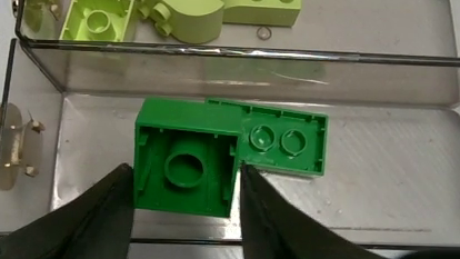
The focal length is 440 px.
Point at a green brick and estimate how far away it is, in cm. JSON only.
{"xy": [99, 17], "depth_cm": 22.8}
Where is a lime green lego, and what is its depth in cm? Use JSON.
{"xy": [186, 11], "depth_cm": 21.6}
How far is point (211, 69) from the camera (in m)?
0.199
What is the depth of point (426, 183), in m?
0.231
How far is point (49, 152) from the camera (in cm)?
21.9
